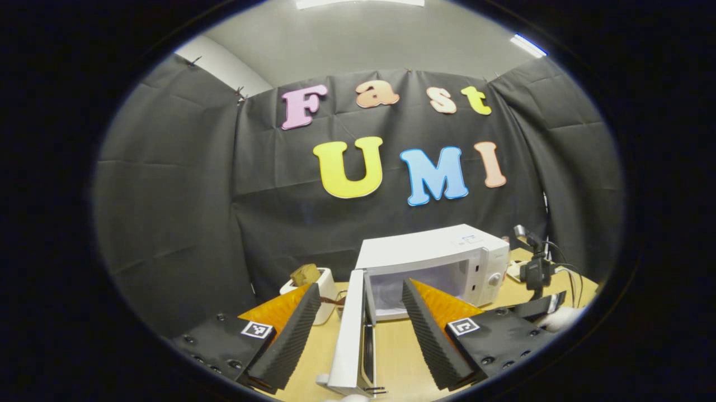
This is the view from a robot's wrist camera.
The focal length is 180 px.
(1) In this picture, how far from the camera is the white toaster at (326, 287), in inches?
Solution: 21.5 inches
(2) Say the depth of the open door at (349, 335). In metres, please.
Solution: 0.186 metres
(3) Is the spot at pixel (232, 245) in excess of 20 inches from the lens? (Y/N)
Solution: Y
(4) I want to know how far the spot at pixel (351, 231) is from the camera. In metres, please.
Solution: 0.826 metres
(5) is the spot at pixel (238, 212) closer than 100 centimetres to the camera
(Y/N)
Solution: Y
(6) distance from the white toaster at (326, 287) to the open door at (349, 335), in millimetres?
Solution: 390 millimetres
